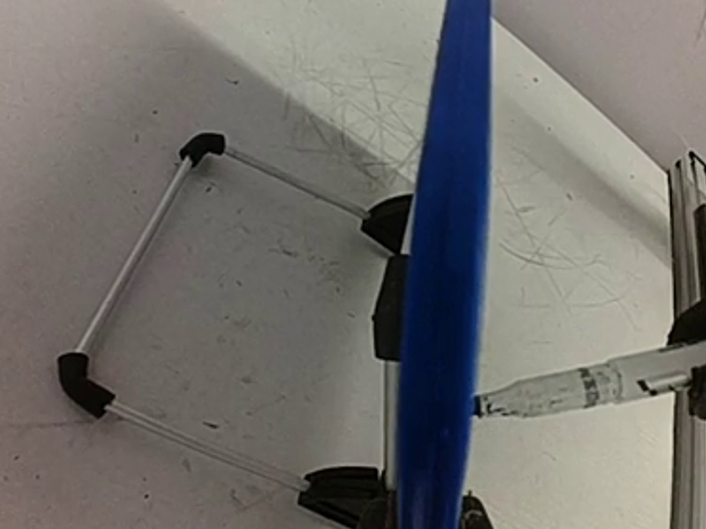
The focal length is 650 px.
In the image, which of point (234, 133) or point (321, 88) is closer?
point (234, 133)

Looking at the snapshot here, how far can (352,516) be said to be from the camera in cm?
24.5

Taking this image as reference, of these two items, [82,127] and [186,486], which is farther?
[82,127]

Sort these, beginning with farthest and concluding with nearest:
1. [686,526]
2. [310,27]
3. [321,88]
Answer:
[310,27]
[321,88]
[686,526]

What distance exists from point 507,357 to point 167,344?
19.1cm

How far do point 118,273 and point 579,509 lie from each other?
25.5 cm

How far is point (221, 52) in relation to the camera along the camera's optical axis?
382 mm

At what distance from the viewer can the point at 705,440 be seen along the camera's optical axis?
38.6 centimetres

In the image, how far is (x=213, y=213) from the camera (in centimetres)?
30.7

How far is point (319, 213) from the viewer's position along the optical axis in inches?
13.58

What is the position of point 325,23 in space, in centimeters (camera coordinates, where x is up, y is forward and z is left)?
(18.1, 46.5, 2.3)

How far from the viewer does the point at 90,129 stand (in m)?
0.293

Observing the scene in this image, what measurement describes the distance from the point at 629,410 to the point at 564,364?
0.193 ft

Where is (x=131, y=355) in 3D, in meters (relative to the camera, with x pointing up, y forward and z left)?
(-0.037, 0.244, 0.087)

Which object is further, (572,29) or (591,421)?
(572,29)

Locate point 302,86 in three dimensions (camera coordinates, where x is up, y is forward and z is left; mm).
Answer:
(113, 403, 33)

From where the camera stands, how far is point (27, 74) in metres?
0.289

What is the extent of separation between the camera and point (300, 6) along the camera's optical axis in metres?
0.463

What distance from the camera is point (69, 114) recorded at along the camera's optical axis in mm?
291

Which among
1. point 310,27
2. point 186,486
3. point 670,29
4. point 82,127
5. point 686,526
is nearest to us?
point 186,486

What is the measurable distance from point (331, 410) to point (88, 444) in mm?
106

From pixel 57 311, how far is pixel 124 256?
4.2cm

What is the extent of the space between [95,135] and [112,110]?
0.79 inches
